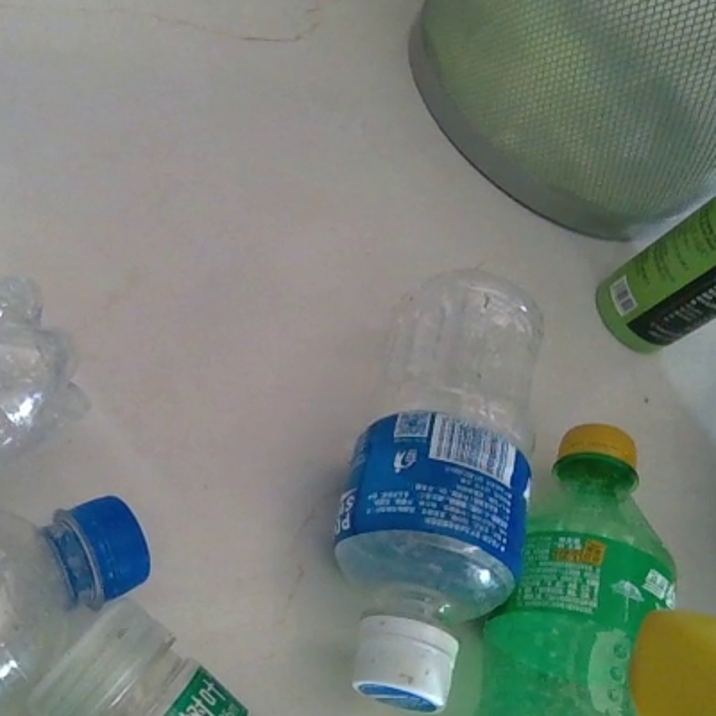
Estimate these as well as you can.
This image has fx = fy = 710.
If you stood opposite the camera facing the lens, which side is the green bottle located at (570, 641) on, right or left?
Left.
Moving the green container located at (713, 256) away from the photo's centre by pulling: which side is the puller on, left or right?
Right.
